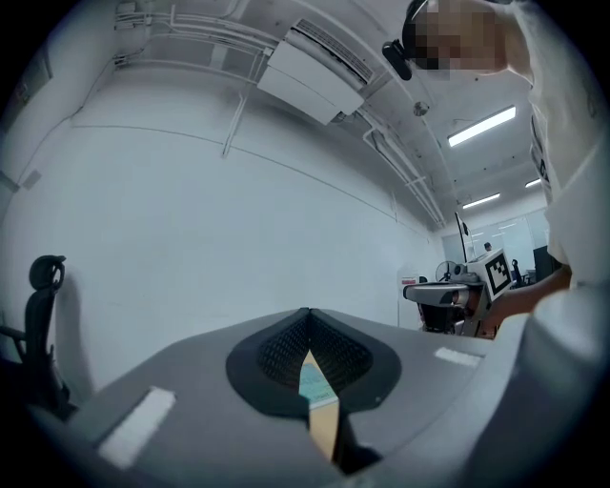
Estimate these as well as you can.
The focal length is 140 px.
- I'm trying to figure out if the point at (268, 313) or the point at (276, 151) is closer to the camera. Which?
- The point at (268, 313)
- How far away from the viewer does the point at (219, 134) sit?
- 829 mm
- Along the viewing direction, how far away is the point at (382, 203)?
- 2006 mm
- Which is further off, the point at (314, 204) or the point at (210, 171)?
- The point at (314, 204)
- Estimate how far from the lens the point at (341, 254) is.
- 1253 mm
- Can you measure the point at (276, 151) to the point at (219, 134)?
- 478 mm
